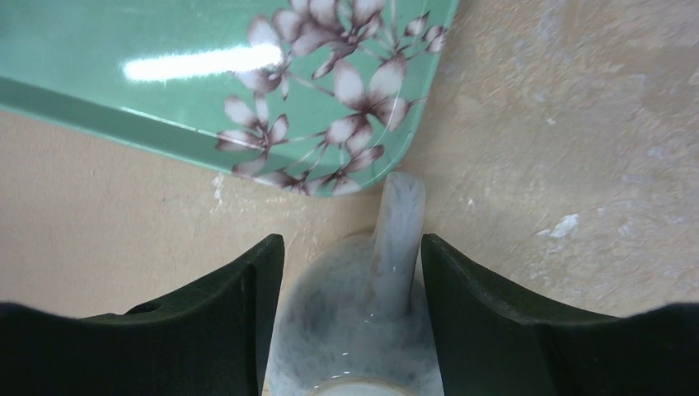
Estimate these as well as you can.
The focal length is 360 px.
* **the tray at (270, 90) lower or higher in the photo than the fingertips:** higher
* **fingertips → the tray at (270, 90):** 83 mm
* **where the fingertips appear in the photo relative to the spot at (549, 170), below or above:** below
